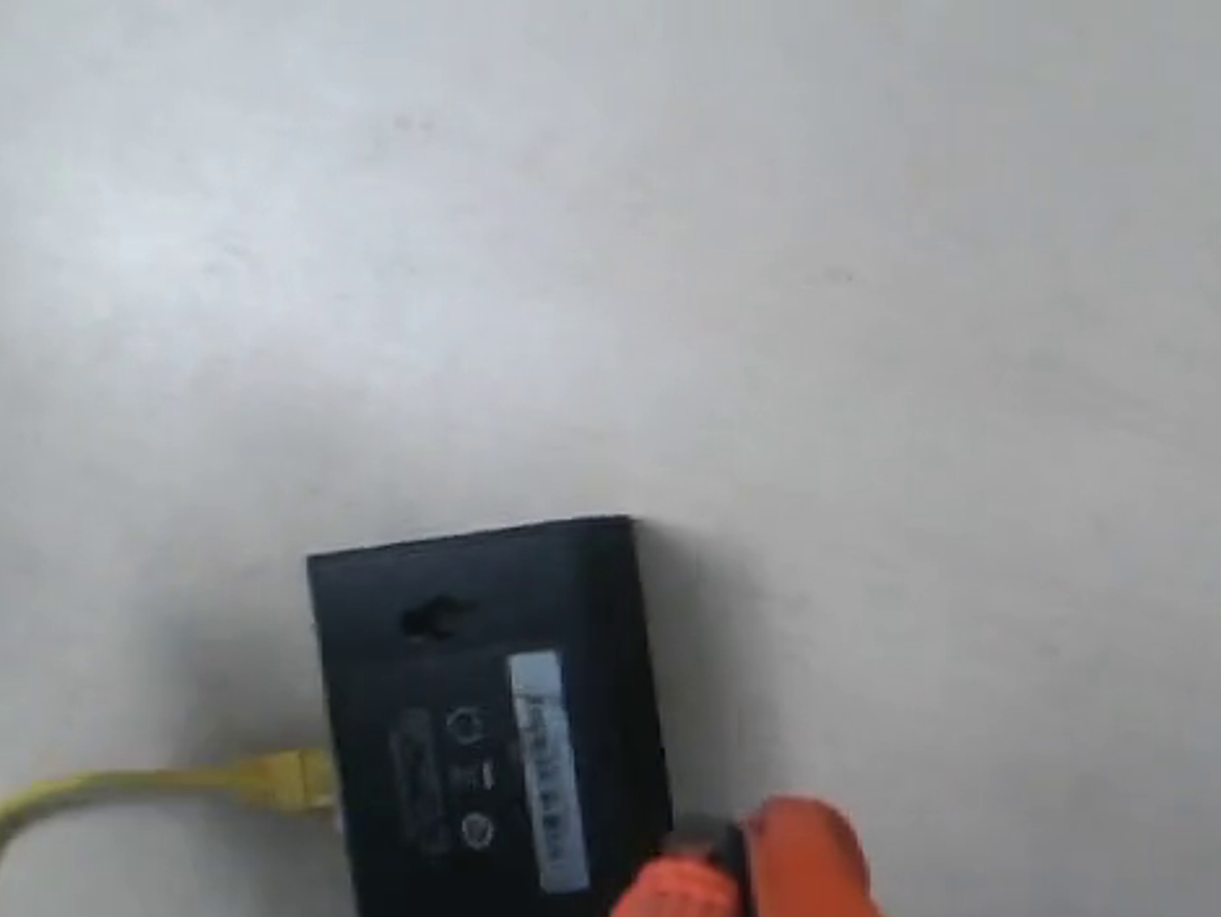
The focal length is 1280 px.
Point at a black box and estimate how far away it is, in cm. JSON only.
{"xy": [487, 655], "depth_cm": 22.2}
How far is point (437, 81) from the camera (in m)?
0.243
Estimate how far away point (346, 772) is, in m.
0.231
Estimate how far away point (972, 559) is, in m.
0.217
